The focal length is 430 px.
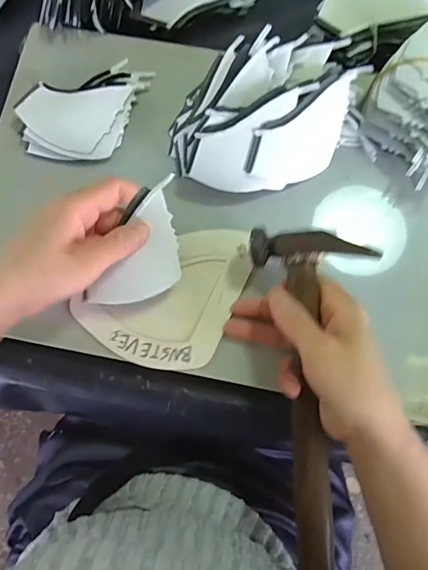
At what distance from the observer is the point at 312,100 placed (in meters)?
0.33

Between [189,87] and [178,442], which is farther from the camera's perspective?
[178,442]

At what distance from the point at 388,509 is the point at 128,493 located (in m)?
0.22

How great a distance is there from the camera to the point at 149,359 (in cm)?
33.7

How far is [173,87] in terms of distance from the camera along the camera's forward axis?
38.8 centimetres

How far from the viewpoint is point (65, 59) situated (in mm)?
396

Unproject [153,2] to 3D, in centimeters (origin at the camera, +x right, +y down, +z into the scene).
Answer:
(-5.6, -26.2, 40.2)

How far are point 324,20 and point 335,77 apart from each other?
0.250 feet

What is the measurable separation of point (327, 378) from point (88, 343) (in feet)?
0.61

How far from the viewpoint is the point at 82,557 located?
0.701 ft

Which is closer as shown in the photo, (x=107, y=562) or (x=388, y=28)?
(x=107, y=562)

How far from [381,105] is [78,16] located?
0.907ft

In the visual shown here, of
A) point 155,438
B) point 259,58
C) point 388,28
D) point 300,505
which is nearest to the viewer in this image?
point 300,505

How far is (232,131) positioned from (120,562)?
0.29 metres

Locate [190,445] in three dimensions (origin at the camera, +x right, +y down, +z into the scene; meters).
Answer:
(-0.024, 0.166, 0.446)

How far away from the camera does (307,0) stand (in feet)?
1.40

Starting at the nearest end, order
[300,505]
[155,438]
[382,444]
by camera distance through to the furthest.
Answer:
[382,444]
[300,505]
[155,438]

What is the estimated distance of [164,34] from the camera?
1.375 feet

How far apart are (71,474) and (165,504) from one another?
10.1cm

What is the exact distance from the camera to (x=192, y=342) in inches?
13.33

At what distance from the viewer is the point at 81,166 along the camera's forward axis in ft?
1.20

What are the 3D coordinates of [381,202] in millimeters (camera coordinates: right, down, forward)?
(141, -70, 366)

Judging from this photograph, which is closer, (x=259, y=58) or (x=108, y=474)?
(x=259, y=58)
